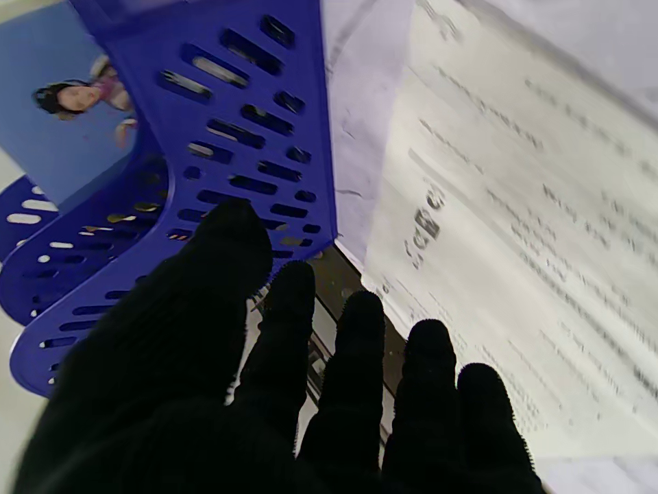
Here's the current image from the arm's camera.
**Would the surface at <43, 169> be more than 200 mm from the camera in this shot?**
yep

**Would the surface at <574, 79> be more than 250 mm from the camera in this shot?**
nope

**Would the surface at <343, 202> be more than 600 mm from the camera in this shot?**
nope

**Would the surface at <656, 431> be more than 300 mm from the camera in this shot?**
nope

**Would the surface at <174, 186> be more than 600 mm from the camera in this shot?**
nope

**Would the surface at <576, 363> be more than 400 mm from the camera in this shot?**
nope

